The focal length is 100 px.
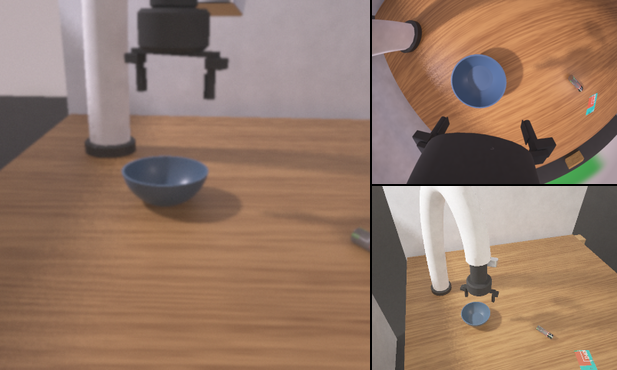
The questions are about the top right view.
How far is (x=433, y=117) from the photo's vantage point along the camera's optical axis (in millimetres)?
283

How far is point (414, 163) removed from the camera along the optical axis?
0.316m

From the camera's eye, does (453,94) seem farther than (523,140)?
No

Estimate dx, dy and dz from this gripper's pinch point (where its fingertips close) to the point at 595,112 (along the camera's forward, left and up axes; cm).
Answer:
(17.7, -44.8, -5.6)

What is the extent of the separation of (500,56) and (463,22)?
4.63 inches

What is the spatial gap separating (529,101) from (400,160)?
602 mm

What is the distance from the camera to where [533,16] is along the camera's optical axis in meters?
0.178

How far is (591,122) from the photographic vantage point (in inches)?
12.12

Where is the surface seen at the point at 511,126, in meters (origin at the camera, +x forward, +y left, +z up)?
(0.293, -0.051, -0.104)

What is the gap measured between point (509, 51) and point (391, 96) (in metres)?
0.621

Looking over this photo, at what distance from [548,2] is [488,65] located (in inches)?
8.79

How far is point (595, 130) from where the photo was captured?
13.20 inches

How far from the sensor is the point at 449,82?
0.239 metres

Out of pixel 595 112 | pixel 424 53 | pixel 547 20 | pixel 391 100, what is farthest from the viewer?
pixel 391 100

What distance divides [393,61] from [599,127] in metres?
0.964

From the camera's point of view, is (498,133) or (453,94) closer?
(453,94)

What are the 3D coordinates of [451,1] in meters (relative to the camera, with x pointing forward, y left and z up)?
(0.161, 0.101, 0.212)

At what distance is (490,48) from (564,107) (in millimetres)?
274

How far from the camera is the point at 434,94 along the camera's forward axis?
25.2 centimetres

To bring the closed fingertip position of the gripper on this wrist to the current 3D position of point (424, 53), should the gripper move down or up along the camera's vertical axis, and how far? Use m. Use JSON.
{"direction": "up", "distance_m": 0.132}

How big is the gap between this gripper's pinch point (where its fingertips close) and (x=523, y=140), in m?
0.273

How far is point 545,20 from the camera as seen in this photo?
17.9 centimetres

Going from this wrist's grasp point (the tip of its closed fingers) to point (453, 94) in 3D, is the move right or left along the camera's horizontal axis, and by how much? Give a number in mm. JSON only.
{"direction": "left", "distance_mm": 93}

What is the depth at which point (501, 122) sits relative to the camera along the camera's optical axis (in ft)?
0.934

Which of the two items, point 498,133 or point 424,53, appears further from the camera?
point 498,133

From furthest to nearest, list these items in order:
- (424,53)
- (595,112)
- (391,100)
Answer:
(391,100), (595,112), (424,53)

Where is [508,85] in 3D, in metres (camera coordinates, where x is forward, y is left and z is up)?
(0.242, -0.032, 0.017)
